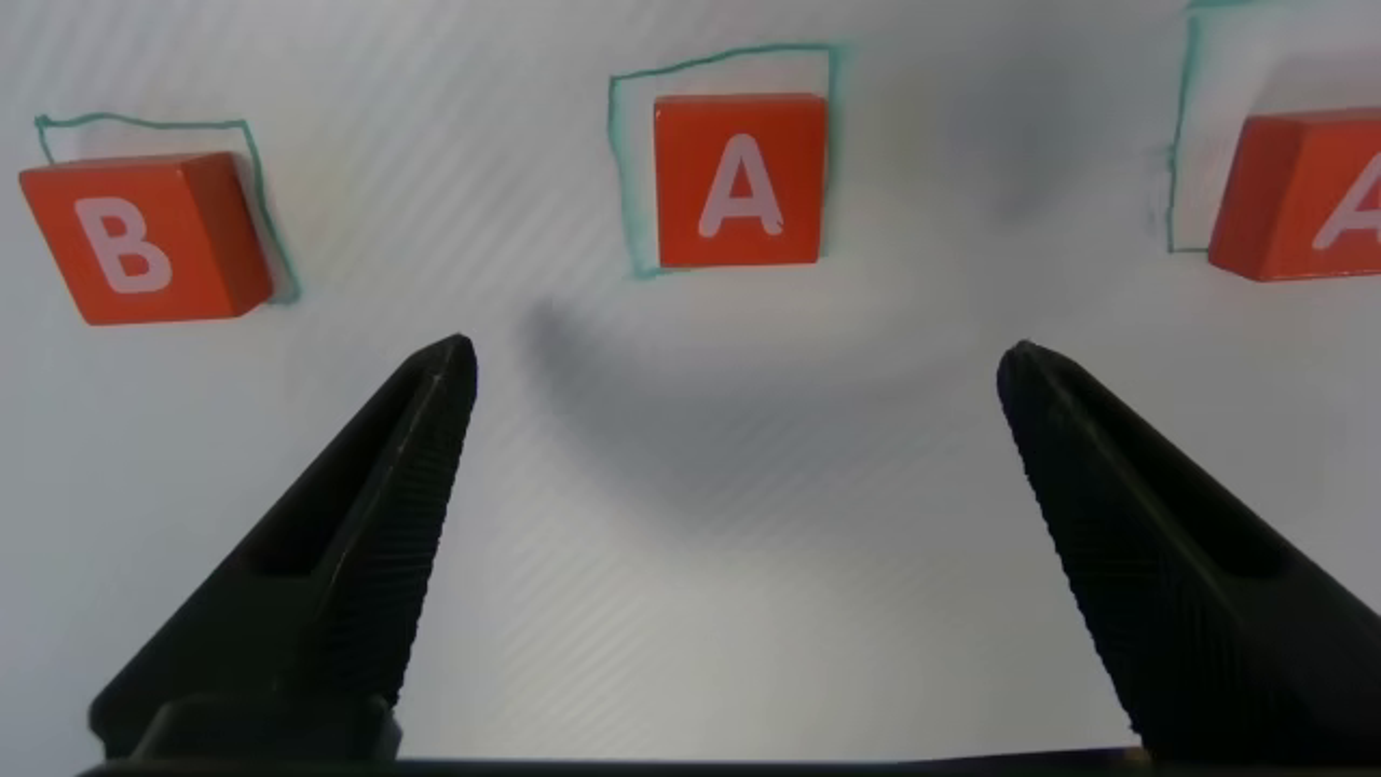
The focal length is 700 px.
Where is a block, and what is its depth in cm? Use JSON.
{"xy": [1321, 195], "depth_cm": 12.5}
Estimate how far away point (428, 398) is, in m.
0.108
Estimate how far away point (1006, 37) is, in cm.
12.6
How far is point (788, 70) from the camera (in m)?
0.128
